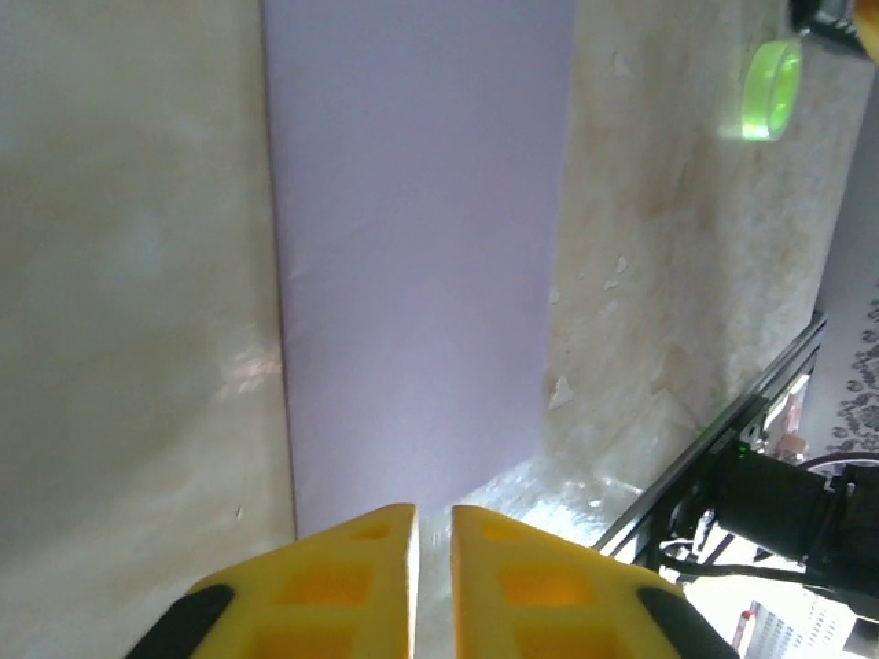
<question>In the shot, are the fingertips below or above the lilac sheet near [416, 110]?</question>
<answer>below</answer>
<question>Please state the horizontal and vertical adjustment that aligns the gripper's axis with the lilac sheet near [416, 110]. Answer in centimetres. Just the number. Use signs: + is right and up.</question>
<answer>[-0.4, 6.4]</answer>
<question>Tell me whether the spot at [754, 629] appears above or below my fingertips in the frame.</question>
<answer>below</answer>
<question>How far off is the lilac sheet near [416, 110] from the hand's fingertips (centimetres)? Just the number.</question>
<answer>9.0</answer>
